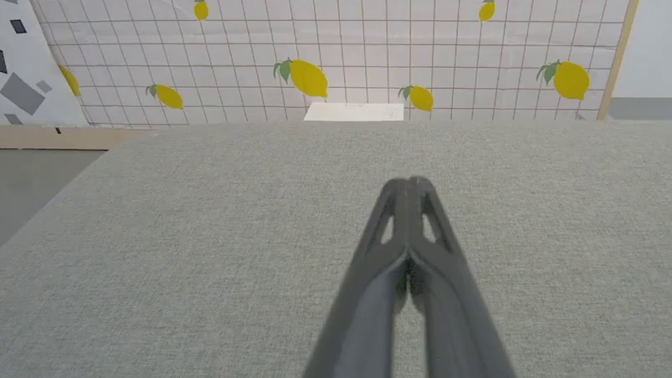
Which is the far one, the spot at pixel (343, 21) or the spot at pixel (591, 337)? the spot at pixel (343, 21)
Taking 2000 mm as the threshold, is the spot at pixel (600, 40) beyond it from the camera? no
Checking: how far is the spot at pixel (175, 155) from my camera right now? 410 mm
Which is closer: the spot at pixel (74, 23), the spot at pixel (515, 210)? the spot at pixel (515, 210)
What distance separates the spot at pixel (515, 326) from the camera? 209 mm
